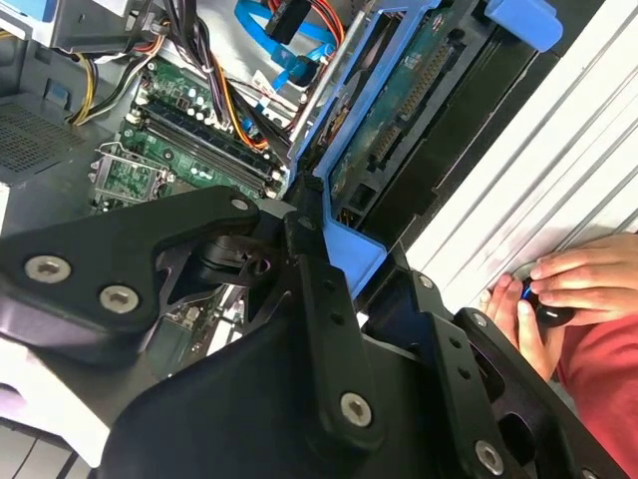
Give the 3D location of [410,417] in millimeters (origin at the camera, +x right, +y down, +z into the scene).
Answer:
(18, 34, 74)

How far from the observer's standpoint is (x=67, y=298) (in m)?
0.061

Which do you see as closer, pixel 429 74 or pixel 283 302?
pixel 283 302

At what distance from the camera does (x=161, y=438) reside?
0.053 meters

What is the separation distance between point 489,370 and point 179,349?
0.391 m

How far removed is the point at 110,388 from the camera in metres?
0.062

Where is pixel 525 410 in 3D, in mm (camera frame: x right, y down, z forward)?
(50, 41, 94)

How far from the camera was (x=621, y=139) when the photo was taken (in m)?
0.397

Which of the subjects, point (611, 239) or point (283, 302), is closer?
point (283, 302)

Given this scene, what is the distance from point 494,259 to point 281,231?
421 mm

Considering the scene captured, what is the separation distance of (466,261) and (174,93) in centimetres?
36.8

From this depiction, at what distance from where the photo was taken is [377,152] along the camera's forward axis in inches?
5.10

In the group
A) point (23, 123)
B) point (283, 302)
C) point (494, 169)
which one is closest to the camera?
point (283, 302)

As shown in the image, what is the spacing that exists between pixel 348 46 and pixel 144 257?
0.199 metres

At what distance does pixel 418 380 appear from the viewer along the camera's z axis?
0.277ft

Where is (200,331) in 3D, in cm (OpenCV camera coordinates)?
(-13.6, 11.0, 46.3)

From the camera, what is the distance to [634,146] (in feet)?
1.312

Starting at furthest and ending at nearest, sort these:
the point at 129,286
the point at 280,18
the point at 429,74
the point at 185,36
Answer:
the point at 185,36 → the point at 280,18 → the point at 429,74 → the point at 129,286

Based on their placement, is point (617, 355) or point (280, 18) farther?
point (617, 355)

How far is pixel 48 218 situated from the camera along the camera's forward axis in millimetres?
356

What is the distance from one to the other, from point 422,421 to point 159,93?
1.274 ft

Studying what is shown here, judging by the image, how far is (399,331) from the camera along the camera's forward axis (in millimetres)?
113

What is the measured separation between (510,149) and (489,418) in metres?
0.394
